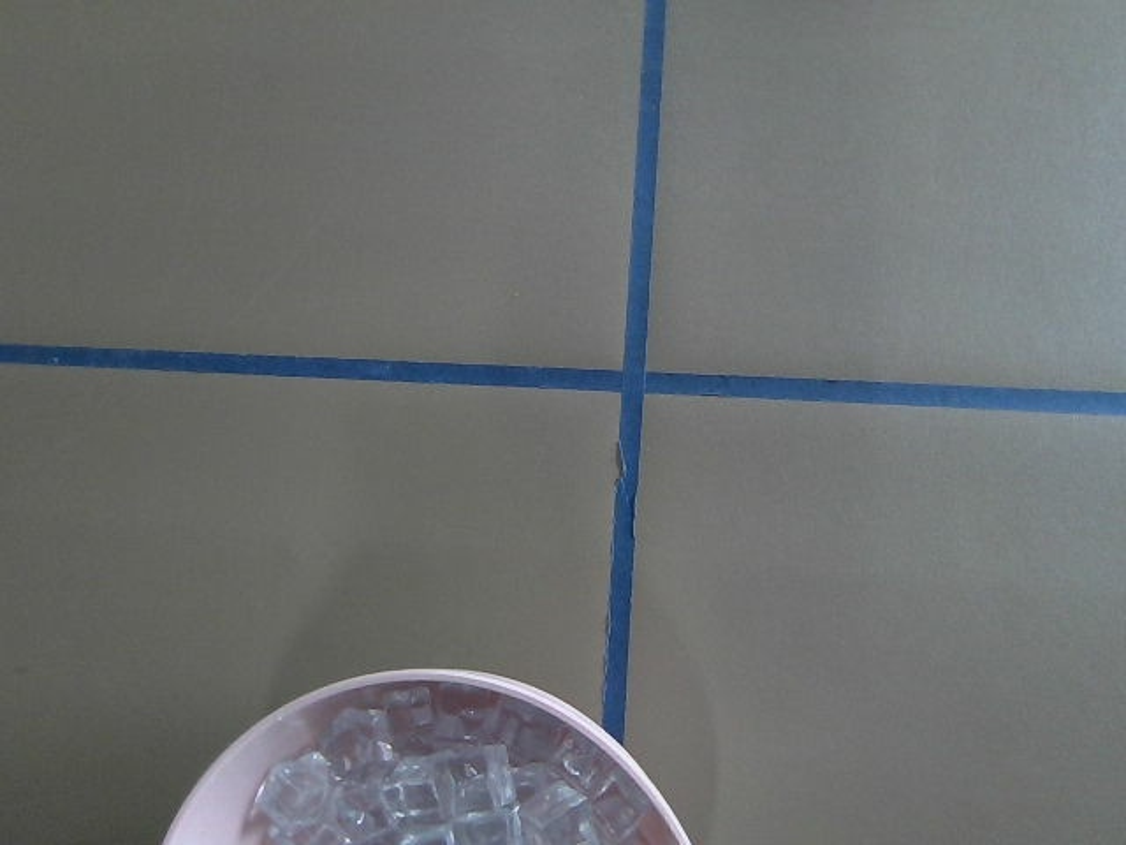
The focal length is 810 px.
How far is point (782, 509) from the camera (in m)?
0.367
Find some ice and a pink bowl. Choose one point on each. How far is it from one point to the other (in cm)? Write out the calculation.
Ice: pixel (294, 791), depth ≈ 32.0 cm
Pink bowl: pixel (213, 814), depth ≈ 29.7 cm
Gap in the image plane ≈ 2.2 cm
Depth gap = 32.0 − 29.7 = 2.3 cm
Straight-line distance = √(gap in the image plane² + depth gap²) = √(2.2² + 2.3²) = 3.2 cm
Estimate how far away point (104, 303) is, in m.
0.410
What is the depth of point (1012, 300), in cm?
36.5
